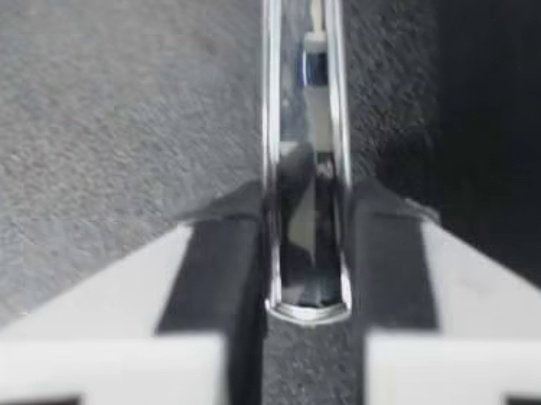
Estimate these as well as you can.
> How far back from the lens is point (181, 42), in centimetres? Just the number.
18.6
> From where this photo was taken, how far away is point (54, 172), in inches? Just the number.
8.1
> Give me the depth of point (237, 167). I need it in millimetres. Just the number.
189
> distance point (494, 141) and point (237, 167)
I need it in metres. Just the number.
0.052
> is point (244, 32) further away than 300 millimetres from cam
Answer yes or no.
no
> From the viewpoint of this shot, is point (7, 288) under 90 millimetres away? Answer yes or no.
no
